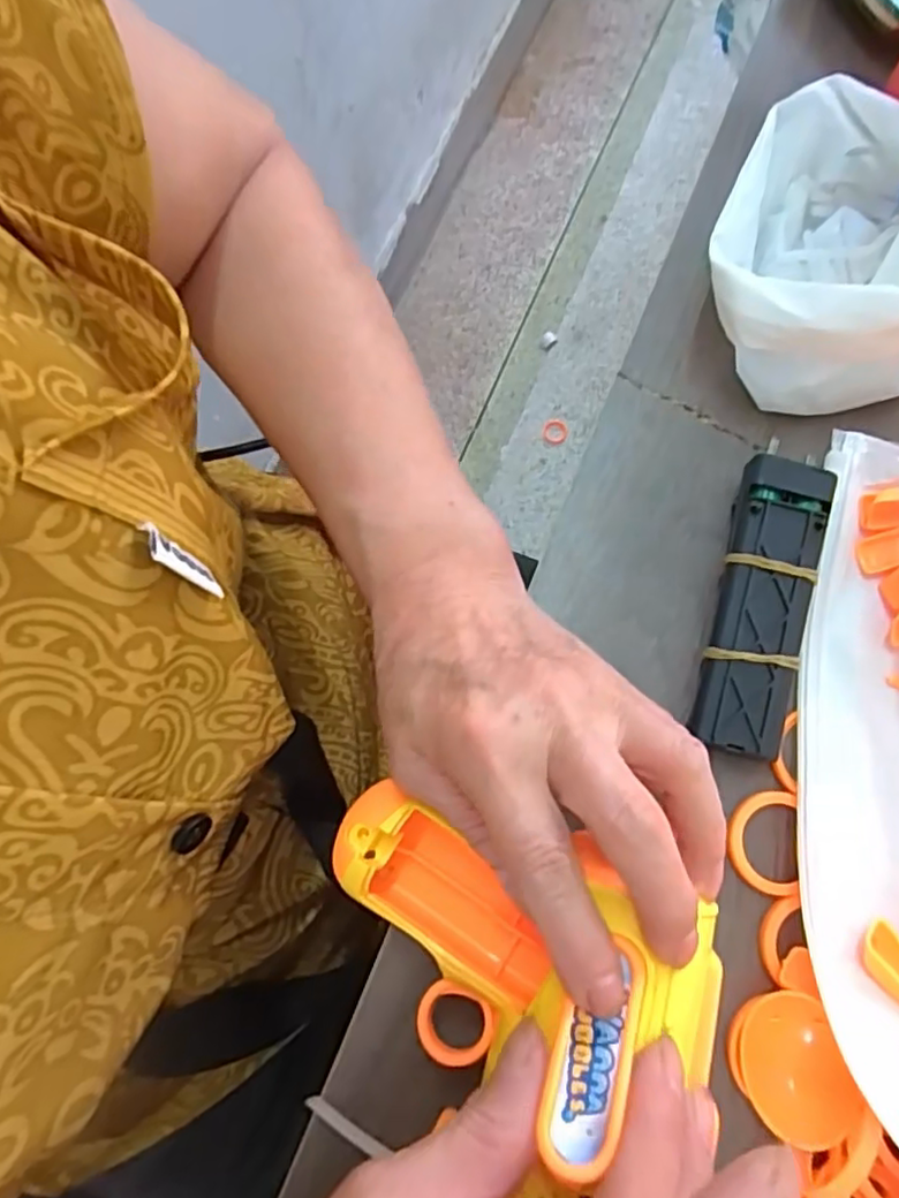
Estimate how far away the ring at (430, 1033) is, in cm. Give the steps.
Opposite edges: (449, 979), (449, 1068)
Physical size ≈ 2.7 cm
Apparent size = 1068 − 979 = 89 px
Focal length ≈ 700 px
Depth = focal length × physical size / apparent size = 700 × 2.7 / 89 = 21.2 cm
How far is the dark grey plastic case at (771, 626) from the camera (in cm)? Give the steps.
Opposite edges: (790, 460), (732, 754)
Physical size ≈ 11.0 cm
Apparent size = √((790 − 732)² + (754 − 460)²) = 300 px
Depth = focal length × physical size / apparent size = 700 × 11.0 / 300 = 25.7 cm
